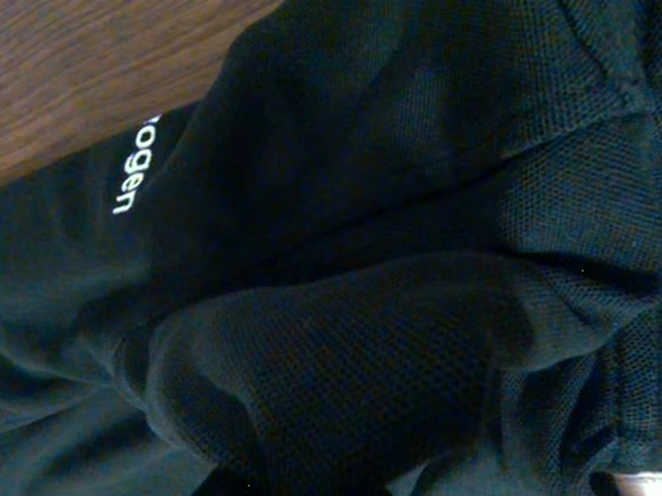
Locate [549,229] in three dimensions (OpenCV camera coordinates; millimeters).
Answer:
(43, -4, 93)

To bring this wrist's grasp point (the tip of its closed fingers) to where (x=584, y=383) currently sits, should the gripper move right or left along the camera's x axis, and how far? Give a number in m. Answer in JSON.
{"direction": "right", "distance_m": 0.068}

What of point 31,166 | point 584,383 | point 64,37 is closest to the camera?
point 584,383

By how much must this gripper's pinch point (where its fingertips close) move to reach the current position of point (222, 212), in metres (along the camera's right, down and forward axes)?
(-0.026, -0.046, 0.044)

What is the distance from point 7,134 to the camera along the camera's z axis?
7.25 inches

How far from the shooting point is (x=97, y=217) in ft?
0.546

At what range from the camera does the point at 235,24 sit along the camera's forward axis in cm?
14.0

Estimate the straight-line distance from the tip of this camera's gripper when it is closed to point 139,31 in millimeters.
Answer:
137

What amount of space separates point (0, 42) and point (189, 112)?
97 millimetres

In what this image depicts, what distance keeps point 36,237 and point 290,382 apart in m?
0.166

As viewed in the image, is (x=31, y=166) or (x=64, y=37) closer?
(x=64, y=37)

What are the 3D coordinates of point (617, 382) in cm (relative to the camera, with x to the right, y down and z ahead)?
(6.5, 3.1, 10.7)

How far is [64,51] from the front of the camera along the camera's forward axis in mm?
162

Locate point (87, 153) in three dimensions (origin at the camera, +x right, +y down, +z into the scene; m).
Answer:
(-0.098, -0.038, 0.172)

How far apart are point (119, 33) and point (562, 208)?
0.499ft

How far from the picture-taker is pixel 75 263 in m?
0.177

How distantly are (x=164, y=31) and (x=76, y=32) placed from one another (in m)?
0.040

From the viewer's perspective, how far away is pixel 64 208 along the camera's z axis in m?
0.177

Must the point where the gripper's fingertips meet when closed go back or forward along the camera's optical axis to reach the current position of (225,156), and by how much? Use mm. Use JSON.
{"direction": "forward", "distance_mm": 38}

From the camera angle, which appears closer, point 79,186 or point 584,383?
point 584,383

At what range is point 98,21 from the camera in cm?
15.4

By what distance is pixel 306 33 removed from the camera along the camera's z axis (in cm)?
11.8

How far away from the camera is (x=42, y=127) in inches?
6.96

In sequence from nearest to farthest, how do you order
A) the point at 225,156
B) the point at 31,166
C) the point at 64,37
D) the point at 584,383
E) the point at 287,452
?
1. the point at 287,452
2. the point at 584,383
3. the point at 225,156
4. the point at 64,37
5. the point at 31,166

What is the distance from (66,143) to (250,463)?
168 millimetres

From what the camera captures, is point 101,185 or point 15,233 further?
point 15,233
